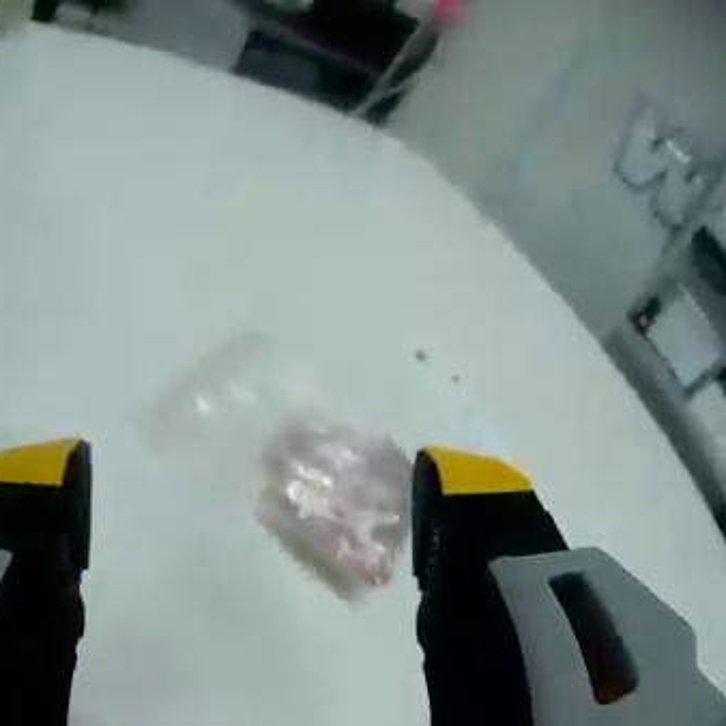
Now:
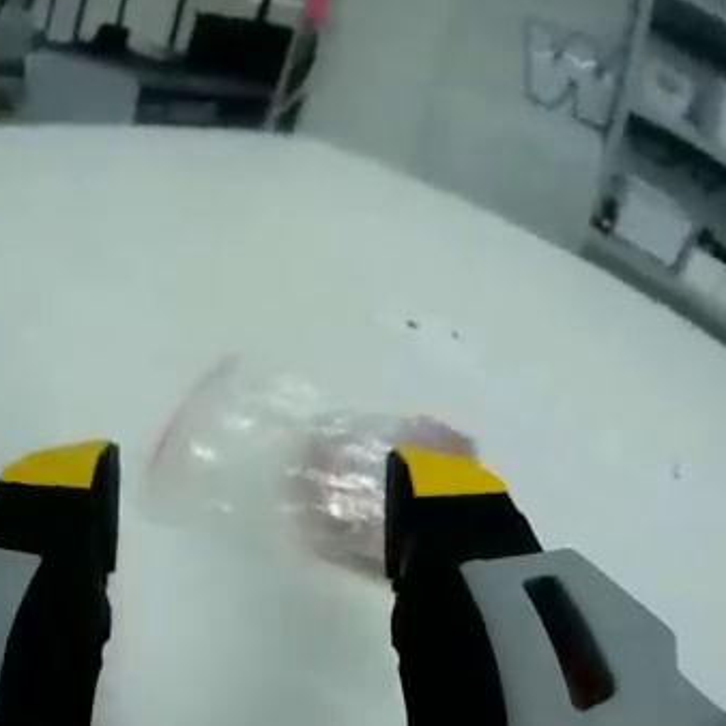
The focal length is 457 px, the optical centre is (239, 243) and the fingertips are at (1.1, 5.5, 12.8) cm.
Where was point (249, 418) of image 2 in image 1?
[252, 394]
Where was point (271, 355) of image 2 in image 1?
[291, 344]
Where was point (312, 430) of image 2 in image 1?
[301, 422]
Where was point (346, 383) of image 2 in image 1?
[350, 393]
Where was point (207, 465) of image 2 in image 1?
[205, 422]
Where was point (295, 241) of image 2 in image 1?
[350, 242]
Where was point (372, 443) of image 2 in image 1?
[341, 449]
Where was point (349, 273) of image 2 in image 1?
[386, 289]
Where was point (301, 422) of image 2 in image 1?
[295, 411]
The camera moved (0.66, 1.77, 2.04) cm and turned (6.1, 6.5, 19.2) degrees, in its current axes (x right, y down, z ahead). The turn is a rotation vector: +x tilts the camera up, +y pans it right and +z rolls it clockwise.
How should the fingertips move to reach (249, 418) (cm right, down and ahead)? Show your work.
In image 1: (252, 394)
Lens distortion: too large to triangulate
Depth by eye: about 17.8 cm
Right of the camera: about 0.4 cm
Down from the camera: about 7.2 cm
Offset = (right, down, depth) - fingertips = (0.4, 7.2, 17.8) - (1.1, 5.5, 12.8) = (-0.7, 1.7, 5.0) cm
Would the fingertips close on that exact spot? no
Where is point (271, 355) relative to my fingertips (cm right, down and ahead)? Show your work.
In image 1: (291, 344)
Lens distortion: small
With the camera's turn undone = (291, 344) rotated by (-6.1, -6.5, -19.2) degrees = (280, 379)
Parallax in y = 379 - 355 = 24 px
Pixels from centre = 379 - 243 = 136 px
Depth = (focal length * move down - pixels from centre * move ahead) / parallax = (457 * 1.77 - 136 * 2.04) / 24 = (808.89 - 277.44) / 24 = 531.45 / 24 = 22.1 cm
Right of the camera: about 1.6 cm
Down from the camera: about 5.6 cm
Offset = (right, down, depth) - fingertips = (1.6, 5.6, 22.1) - (1.1, 5.5, 12.8) = (0.5, 0.1, 9.3) cm
Would the fingertips close on that exact spot? no
